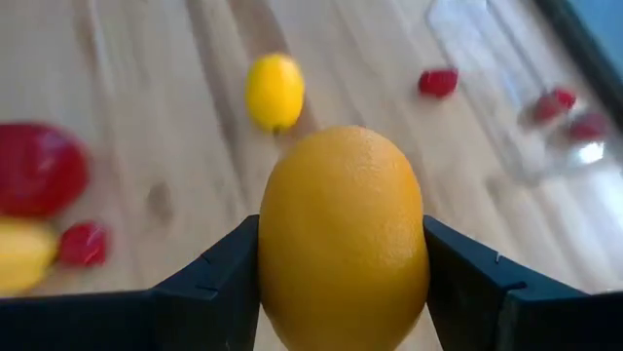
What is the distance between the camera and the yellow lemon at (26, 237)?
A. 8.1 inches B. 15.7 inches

A

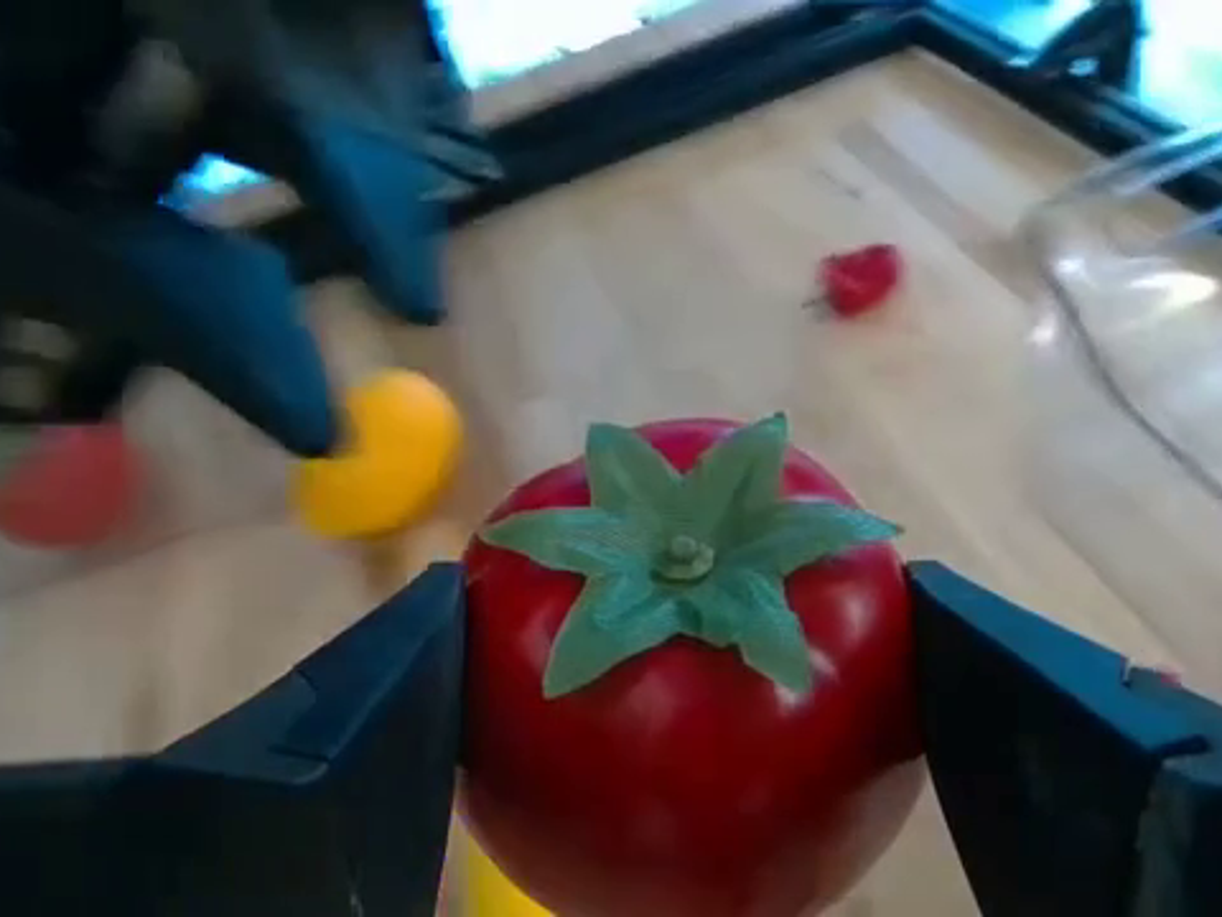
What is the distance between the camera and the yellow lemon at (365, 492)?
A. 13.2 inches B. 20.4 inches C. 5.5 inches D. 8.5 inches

A

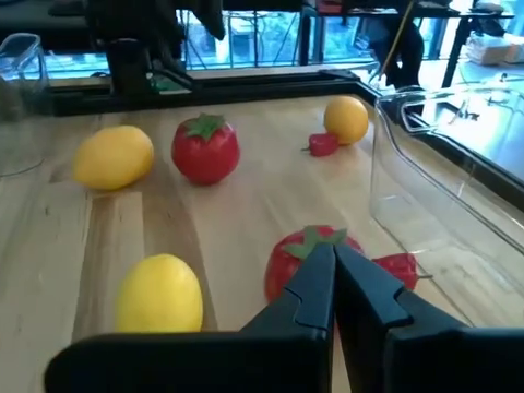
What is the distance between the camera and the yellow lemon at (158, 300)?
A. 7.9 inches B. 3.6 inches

A

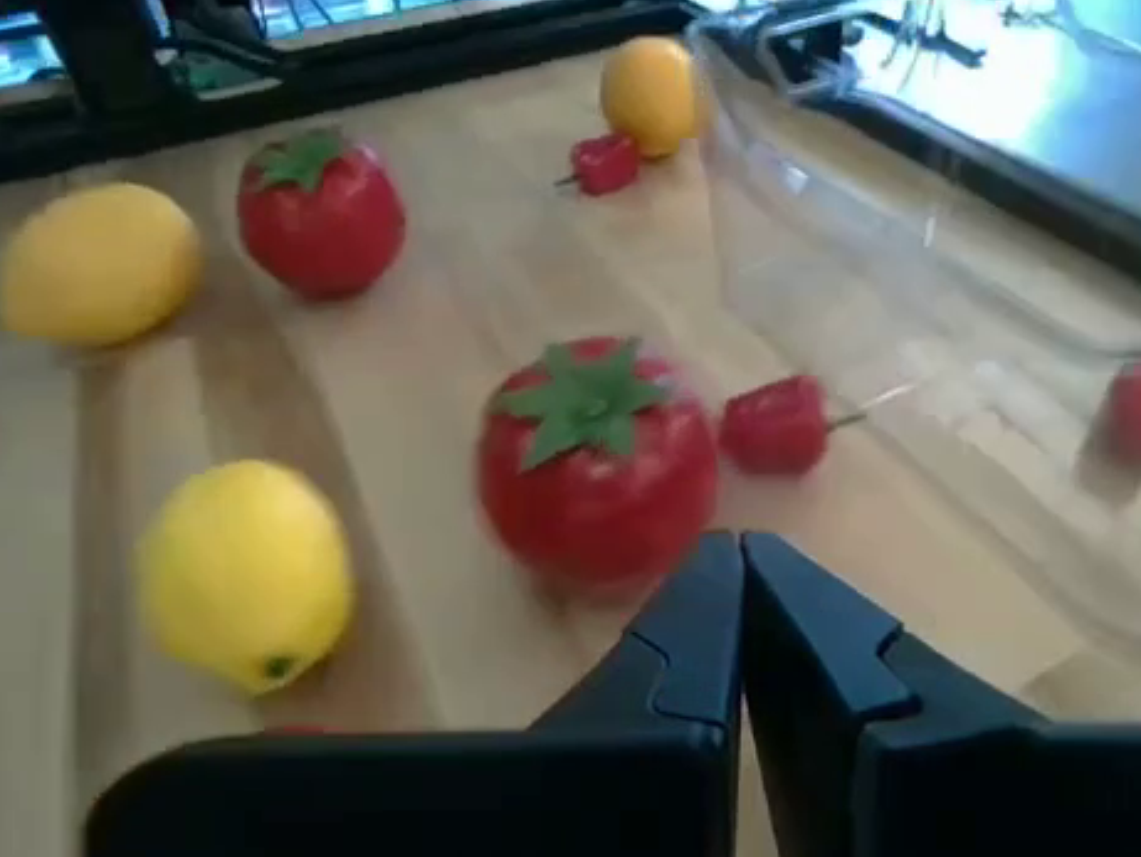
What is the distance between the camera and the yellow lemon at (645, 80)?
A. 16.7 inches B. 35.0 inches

A

